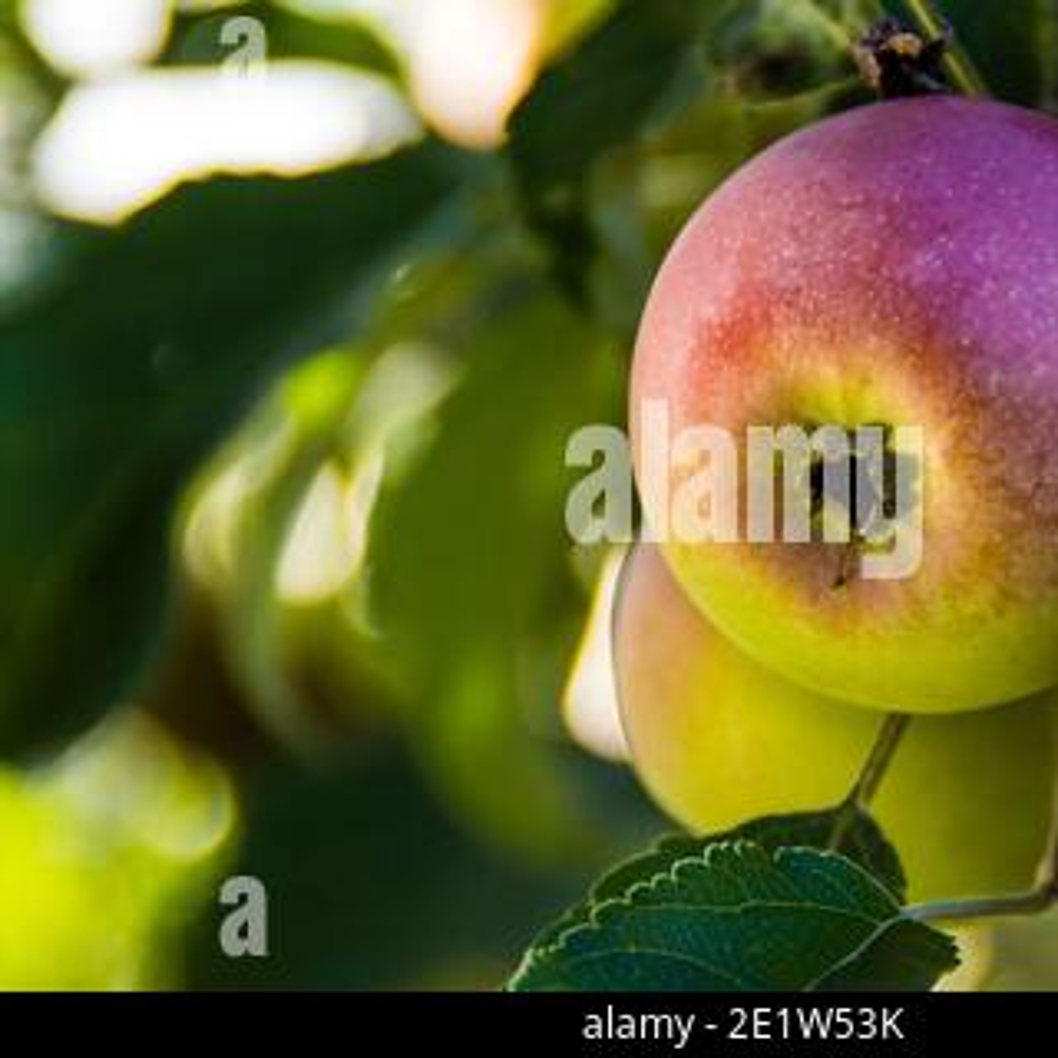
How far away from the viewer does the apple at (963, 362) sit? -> 461 mm, roughly.
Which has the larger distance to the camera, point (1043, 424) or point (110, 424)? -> My answer is point (110, 424).
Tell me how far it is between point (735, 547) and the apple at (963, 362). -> Somewhere around 36 mm.
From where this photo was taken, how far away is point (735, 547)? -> About 477 mm from the camera.
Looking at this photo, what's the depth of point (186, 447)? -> Depth: 591 mm.
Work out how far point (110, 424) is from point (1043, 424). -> Estimated: 190 mm.
